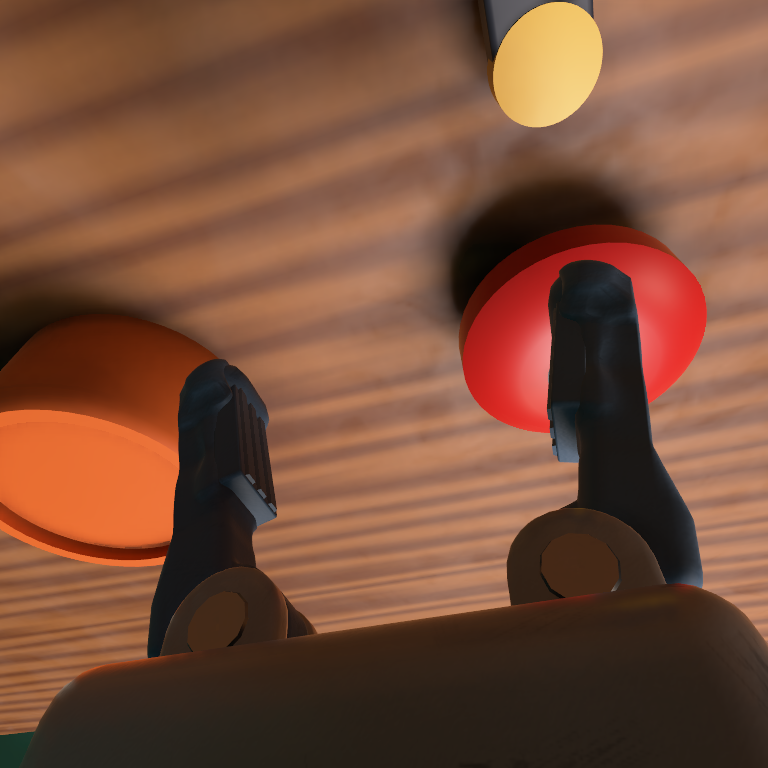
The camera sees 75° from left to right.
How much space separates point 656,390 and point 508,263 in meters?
0.073

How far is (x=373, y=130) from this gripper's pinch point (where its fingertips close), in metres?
0.085

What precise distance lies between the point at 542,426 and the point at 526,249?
6.9 cm

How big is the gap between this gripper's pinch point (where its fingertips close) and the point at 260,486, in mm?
46

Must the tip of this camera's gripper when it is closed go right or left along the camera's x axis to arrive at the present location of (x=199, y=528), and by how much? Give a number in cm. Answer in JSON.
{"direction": "left", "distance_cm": 3.5}

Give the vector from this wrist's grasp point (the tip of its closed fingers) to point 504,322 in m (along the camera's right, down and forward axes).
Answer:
(0.037, -0.011, 0.042)

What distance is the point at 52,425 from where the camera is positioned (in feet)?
0.605

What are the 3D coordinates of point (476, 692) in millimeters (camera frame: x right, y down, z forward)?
(8, 26, 42)

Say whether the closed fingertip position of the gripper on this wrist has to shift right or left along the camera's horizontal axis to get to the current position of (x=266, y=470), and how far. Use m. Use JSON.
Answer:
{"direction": "left", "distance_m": 0.028}

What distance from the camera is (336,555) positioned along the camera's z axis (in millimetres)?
336

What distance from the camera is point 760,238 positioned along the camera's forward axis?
0.188 metres

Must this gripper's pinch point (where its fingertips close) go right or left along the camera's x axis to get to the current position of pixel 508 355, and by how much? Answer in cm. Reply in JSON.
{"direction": "right", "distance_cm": 4.0}

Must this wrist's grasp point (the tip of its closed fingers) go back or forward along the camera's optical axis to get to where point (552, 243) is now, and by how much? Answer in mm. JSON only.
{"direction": "forward", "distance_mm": 37}

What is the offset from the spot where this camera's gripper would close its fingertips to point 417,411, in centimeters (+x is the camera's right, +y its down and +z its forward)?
(1.4, 2.2, 12.5)

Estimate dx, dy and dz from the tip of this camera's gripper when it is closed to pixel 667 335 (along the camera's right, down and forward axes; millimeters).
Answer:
(90, -7, 40)

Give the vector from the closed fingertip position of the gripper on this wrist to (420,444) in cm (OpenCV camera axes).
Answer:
(1.7, 4.1, 14.1)

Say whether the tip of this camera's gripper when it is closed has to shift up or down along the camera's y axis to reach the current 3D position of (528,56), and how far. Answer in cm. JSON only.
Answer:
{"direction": "up", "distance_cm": 7.6}

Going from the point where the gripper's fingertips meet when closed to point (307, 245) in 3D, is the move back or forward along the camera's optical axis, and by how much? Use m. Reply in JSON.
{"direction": "forward", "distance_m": 0.068}

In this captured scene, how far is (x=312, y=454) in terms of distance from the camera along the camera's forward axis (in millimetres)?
269

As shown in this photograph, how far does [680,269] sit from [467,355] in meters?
0.072
